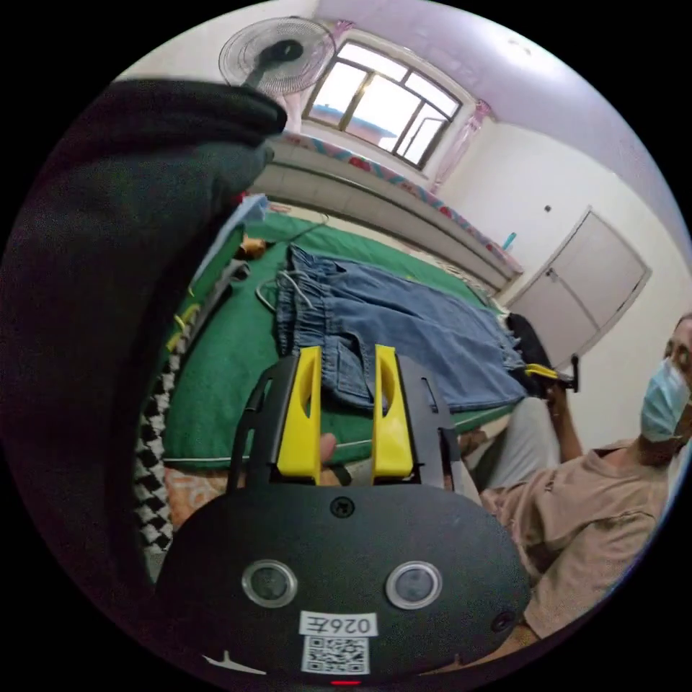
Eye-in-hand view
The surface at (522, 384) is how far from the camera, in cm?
I'd say 56 centimetres.
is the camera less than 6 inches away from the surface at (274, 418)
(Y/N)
Y
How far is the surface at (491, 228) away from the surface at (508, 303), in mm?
It comes to 1104 millimetres.
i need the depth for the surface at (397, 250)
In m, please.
About 0.76 metres.
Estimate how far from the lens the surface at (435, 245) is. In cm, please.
Approximately 145 centimetres.
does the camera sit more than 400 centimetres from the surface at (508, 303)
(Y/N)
N
